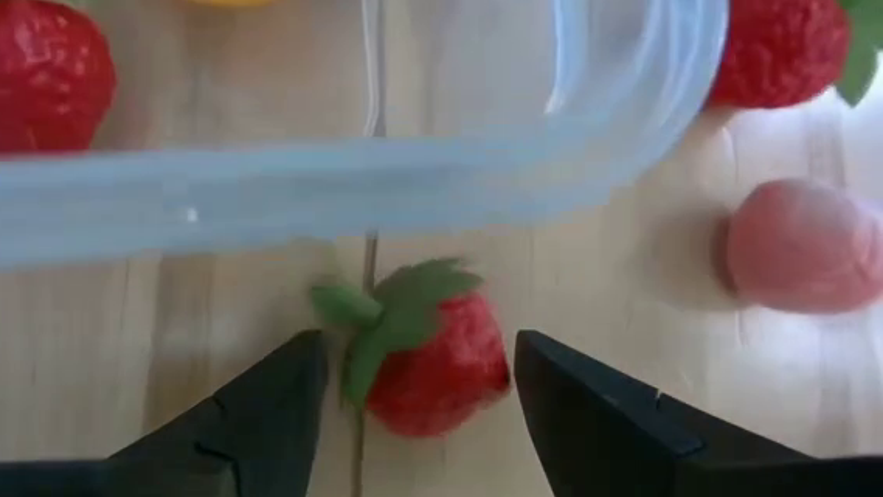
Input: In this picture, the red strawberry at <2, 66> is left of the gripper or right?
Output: left
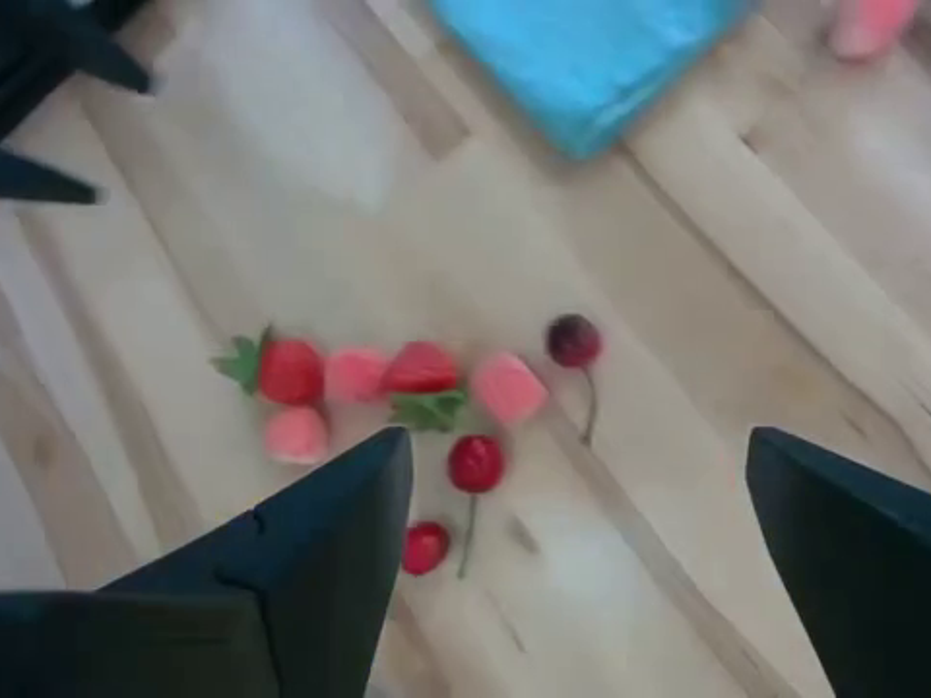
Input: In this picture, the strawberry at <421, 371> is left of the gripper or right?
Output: left
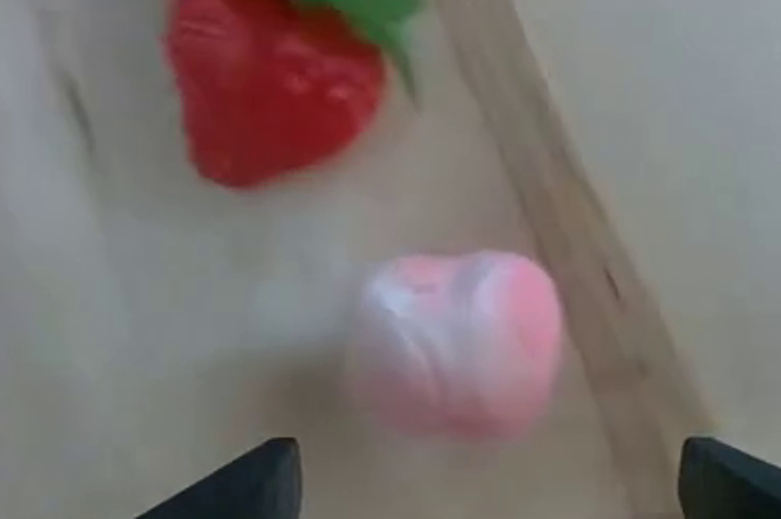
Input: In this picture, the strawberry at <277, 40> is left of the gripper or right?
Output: left
